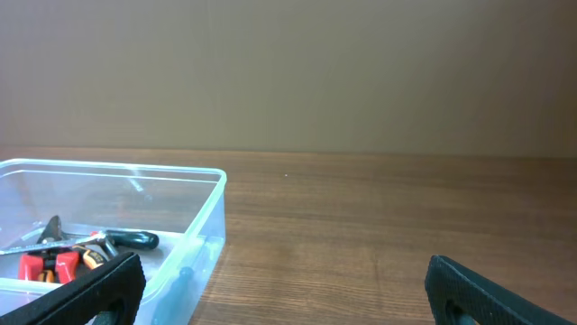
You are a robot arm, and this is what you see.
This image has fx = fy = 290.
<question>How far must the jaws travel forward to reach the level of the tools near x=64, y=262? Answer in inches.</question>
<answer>6.4 in</answer>
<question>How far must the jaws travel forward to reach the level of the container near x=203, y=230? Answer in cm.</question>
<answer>14.9 cm</answer>
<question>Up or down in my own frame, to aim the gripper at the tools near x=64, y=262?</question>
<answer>down</answer>
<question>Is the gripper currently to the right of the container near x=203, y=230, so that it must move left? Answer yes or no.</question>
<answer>yes</answer>
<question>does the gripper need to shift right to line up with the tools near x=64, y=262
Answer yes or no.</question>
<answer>no</answer>
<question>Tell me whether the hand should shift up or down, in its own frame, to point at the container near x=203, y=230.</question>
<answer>down</answer>
